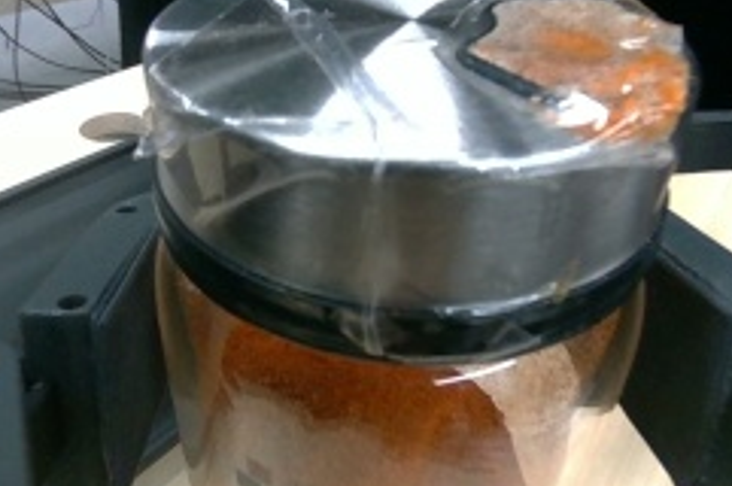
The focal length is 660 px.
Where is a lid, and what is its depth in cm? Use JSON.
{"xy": [417, 104], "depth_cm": 6.2}
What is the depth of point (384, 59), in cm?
7.1
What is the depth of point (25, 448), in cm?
5.6
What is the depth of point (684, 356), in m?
0.08
